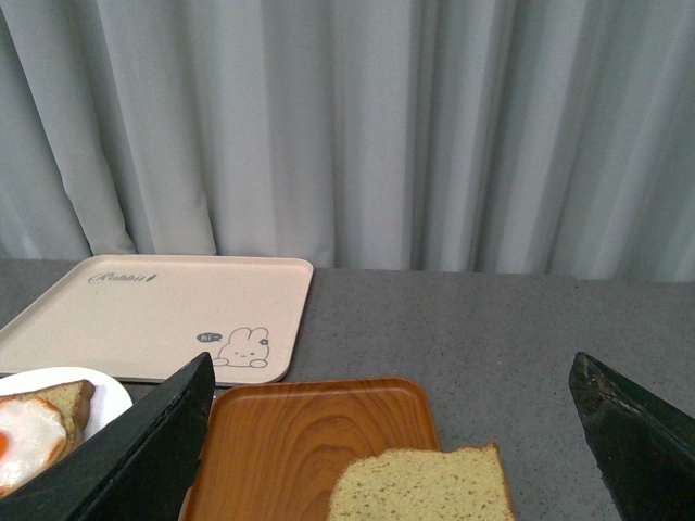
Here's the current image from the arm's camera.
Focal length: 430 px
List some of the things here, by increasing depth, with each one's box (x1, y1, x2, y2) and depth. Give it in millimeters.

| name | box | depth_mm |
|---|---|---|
| bread slice | [328, 443, 515, 521] | 341 |
| fried egg | [0, 398, 66, 497] | 355 |
| bread slice | [0, 380, 94, 461] | 382 |
| brown wooden tray | [181, 378, 440, 521] | 403 |
| white plate | [0, 367, 132, 440] | 416 |
| gray curtain | [0, 0, 695, 281] | 615 |

